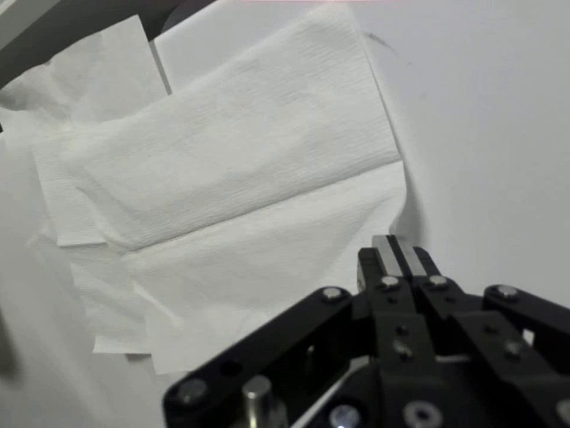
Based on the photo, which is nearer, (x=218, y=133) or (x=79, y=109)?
(x=218, y=133)

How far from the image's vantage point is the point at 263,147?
0.206 meters

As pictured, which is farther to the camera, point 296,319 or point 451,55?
point 451,55

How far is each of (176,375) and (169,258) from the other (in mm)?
102

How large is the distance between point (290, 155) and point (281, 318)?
0.108 meters

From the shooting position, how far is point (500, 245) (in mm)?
170

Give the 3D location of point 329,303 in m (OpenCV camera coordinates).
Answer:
(0.013, 0.026, 0.116)

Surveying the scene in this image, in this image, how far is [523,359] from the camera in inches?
3.21

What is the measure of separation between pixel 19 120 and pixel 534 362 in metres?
0.324

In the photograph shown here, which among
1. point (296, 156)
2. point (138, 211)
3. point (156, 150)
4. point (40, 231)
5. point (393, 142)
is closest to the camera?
point (393, 142)

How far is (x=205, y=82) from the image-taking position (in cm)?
20.9

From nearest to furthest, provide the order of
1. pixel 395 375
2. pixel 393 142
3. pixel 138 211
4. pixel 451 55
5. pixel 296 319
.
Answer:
1. pixel 395 375
2. pixel 296 319
3. pixel 451 55
4. pixel 393 142
5. pixel 138 211

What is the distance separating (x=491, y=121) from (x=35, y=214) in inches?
12.57

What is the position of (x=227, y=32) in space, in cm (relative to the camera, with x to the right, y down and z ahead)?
(-2.7, -8.5, 19.4)

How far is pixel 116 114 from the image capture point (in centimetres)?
24.1

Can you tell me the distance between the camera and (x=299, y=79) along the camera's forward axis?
0.186m

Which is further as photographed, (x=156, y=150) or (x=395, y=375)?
(x=156, y=150)

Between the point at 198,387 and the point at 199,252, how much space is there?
0.168 meters

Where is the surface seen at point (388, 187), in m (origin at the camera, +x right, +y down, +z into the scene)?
(0.048, -0.012, 0.184)

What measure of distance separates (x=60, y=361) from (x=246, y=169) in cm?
29.2

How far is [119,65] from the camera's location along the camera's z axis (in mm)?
228

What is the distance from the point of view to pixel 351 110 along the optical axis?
0.180 m

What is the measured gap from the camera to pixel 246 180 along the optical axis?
0.218 meters
